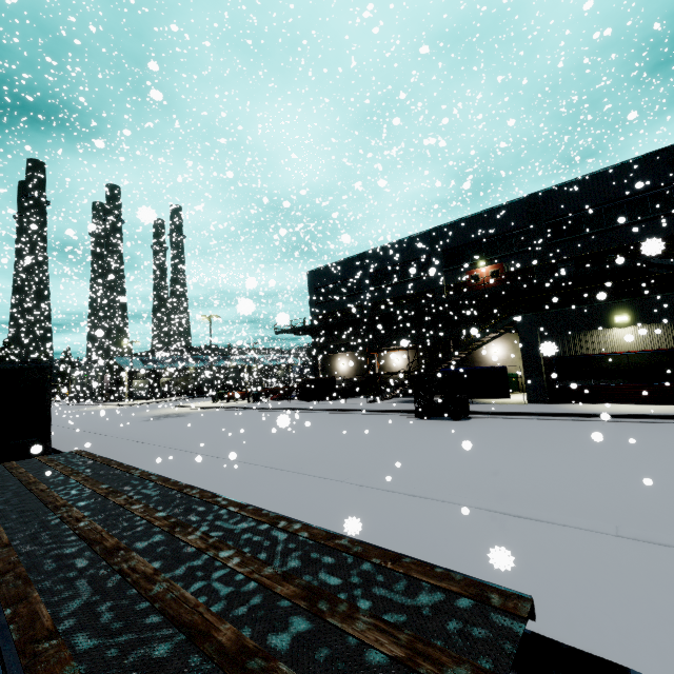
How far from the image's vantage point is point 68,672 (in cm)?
178

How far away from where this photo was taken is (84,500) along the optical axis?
457 centimetres

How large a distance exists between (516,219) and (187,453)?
27.9m

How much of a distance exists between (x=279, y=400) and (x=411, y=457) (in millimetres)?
26483

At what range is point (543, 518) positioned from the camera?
535cm

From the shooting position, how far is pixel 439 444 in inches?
468

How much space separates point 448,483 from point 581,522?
3161 millimetres

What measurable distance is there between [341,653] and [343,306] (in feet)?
119

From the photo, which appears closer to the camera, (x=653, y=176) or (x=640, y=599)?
(x=640, y=599)

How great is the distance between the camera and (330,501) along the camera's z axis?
6789mm

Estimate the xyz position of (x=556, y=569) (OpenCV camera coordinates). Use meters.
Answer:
(2.67, 2.83, 4.10)

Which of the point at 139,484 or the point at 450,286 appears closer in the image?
the point at 139,484

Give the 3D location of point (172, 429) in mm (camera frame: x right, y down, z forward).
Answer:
(-10416, 5823, 21297)

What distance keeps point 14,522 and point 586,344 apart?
21.2 metres

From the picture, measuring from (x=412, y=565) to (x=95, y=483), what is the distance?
5197mm

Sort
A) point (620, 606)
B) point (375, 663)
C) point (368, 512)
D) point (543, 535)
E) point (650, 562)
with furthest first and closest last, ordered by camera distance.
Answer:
point (368, 512) → point (543, 535) → point (650, 562) → point (620, 606) → point (375, 663)

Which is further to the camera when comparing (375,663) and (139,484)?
(139,484)

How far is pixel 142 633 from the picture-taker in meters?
2.04

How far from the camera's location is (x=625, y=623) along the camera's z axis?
3.20m

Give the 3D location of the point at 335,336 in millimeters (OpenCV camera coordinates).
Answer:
(-180, -60, 38469)

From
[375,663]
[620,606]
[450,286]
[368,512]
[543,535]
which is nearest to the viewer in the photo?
[375,663]

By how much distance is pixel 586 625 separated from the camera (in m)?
3.23

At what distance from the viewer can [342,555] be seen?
8.97 ft
